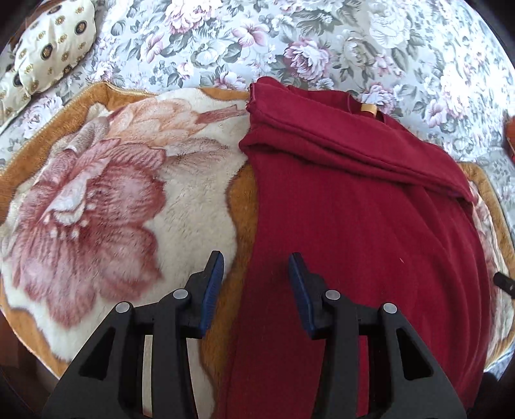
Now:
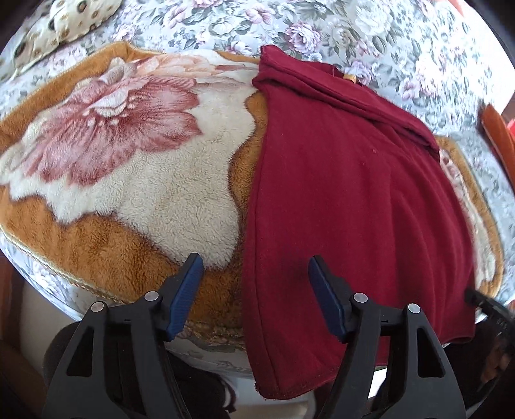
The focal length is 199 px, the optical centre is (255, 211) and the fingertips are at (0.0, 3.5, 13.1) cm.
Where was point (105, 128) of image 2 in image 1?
[67, 245]
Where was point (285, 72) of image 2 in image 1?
[283, 130]
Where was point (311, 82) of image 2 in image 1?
[322, 142]
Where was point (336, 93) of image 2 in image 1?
[355, 152]
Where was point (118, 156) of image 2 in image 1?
[81, 302]
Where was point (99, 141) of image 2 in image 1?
[62, 267]
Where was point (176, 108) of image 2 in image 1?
[135, 218]
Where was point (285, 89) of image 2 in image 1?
[285, 157]
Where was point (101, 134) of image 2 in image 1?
[64, 254]
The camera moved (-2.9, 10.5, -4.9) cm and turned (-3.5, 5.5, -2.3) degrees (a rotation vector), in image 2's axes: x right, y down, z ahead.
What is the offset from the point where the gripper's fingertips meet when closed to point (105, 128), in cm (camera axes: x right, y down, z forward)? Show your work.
Match in image 1: (67, 245)
Lens distortion: too large to triangulate
Estimated depth ≈ 15.0 cm
Right of the camera ≈ -15.6 cm
Down from the camera ≈ -8.6 cm
Offset = (right, down, depth) − fingertips = (-15.6, -8.6, 15.0) − (0.0, 3.5, 13.1) = (-15.6, -12.1, 1.9) cm
Between the fingers? no
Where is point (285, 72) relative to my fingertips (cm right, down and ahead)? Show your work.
Match in image 1: (283, 130)
Lens distortion: too large to triangulate
Estimated depth ≈ 22.8 cm
Right of the camera ≈ 4.2 cm
Down from the camera ≈ -19.5 cm
Offset = (right, down, depth) − fingertips = (4.2, -19.5, 22.8) − (0.0, 3.5, 13.1) = (4.2, -23.0, 9.7) cm
Between the fingers? no
